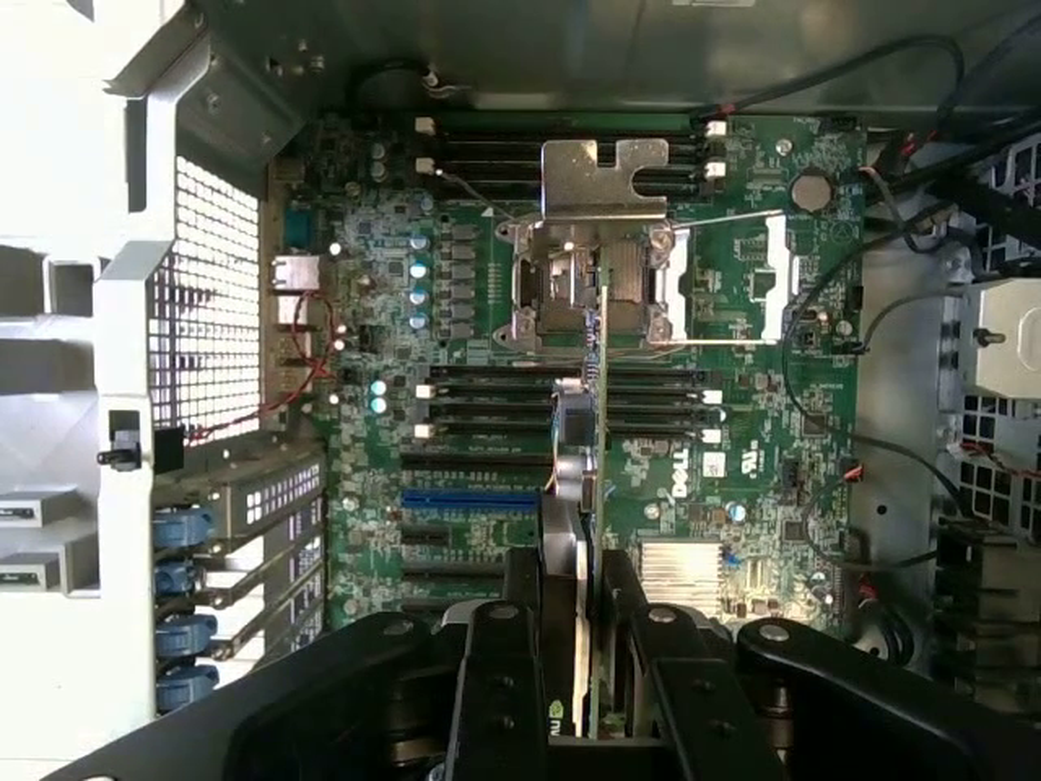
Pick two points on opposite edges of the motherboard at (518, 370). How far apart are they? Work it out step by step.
True size ≈ 27.9 cm
Endpoints: (328, 369), (855, 374)
Size in pixels = √((855 − 328)² + (374 − 369)²) = 527 px
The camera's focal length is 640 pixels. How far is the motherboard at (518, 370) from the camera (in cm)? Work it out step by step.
Distance from the camera = focal length × true size / size in pixels = 640 × 27.9 / 527 = 33.9 cm
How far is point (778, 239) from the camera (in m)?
0.284
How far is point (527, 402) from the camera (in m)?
0.340
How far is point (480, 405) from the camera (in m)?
0.340
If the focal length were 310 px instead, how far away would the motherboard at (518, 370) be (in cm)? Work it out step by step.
Distance from the camera = focal length × true size / size in pixels = 310 × 27.9 / 527 = 16.4 cm
